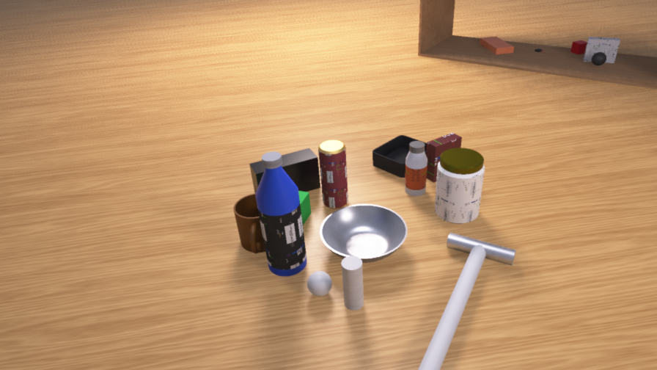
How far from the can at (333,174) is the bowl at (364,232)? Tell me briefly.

Estimated: 0.126 meters.

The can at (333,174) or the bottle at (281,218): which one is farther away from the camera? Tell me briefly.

The can sits farther back.

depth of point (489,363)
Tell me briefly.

Approximately 0.609 meters.

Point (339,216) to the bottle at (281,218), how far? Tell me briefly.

It's about 0.176 meters.

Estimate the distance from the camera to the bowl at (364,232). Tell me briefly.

0.855 meters.

